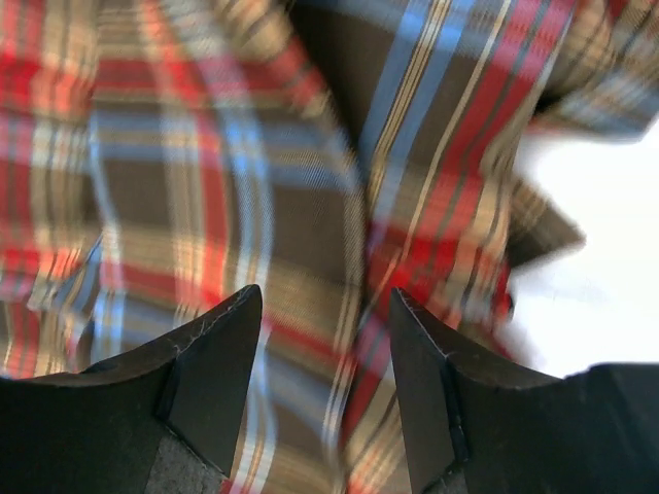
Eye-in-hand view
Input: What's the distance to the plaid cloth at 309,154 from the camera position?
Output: The camera sees the plaid cloth at 309,154 at a depth of 164 millimeters.
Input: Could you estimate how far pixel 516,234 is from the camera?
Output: The distance between the lens and pixel 516,234 is 179 millimeters.
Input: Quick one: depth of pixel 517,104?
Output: From where the picture was taken, pixel 517,104 is about 144 millimeters away.
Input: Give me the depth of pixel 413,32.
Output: From the viewpoint of this photo, pixel 413,32 is 139 millimeters away.
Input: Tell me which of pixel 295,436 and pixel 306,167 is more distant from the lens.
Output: As for pixel 295,436 and pixel 306,167, the farther away is pixel 295,436.
